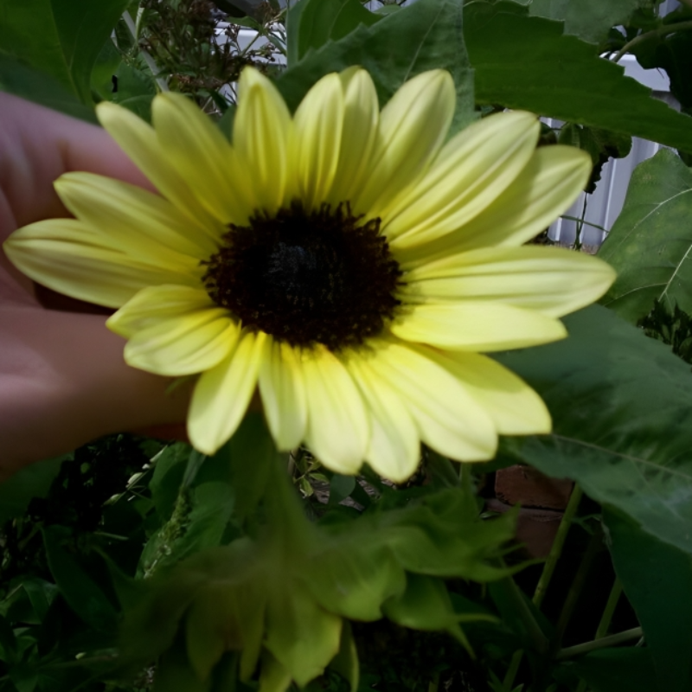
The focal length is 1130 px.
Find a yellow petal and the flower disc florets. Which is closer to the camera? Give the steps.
Yellow petal: at (514, 278), depth ≈ 24.5 cm
Flower disc florets: at (306, 276), depth ≈ 28.4 cm
Depths: 24.5 < 28.4
Closer: yellow petal
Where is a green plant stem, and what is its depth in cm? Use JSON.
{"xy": [557, 546], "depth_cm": 43.6}
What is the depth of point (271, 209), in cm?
26.8
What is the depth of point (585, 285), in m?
0.24
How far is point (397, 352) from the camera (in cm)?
25.4
